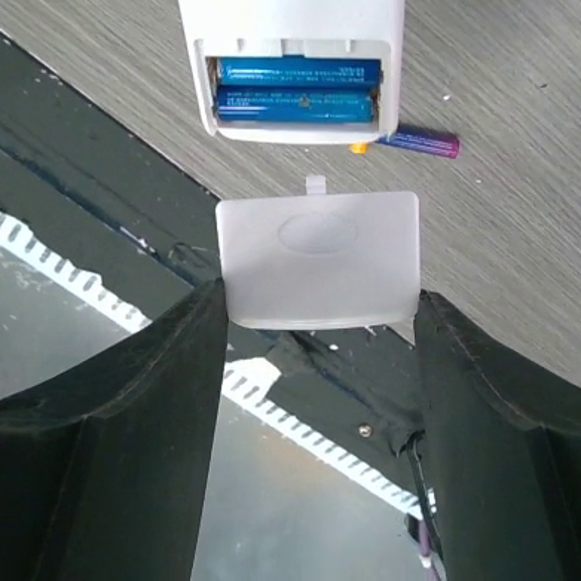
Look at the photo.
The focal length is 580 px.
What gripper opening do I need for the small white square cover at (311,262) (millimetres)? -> 48 millimetres
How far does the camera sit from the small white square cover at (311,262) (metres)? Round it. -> 0.14 metres
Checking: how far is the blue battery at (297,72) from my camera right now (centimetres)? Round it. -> 15 centimetres
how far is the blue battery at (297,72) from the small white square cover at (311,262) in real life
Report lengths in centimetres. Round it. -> 5 centimetres
